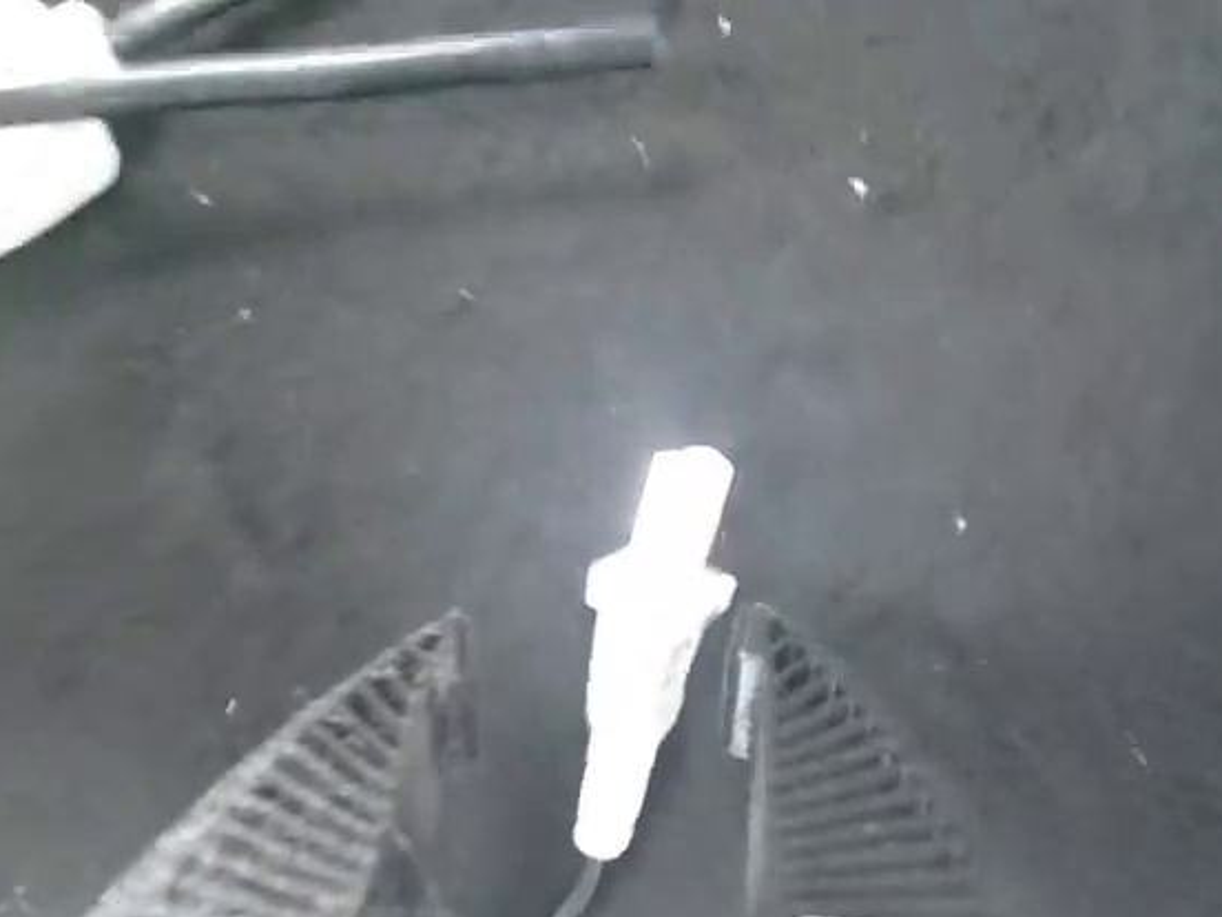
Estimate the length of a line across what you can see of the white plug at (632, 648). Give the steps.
True size ≈ 4.6 cm
Endpoints: (584, 763), (716, 451)
Size in pixels = √((716 − 584)² + (763 − 451)²) = 339 px
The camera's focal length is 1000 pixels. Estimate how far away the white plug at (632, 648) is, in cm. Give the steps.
Depth = focal length × true size ÷ size in pixels = 1000 × 4.6 ÷ 339 = 13.6 cm
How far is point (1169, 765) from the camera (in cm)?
12.9
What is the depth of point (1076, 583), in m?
0.130
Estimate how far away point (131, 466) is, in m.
0.148
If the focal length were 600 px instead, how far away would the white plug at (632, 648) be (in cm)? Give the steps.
Depth = focal length × true size ÷ size in pixels = 600 × 4.6 ÷ 339 = 8.1 cm
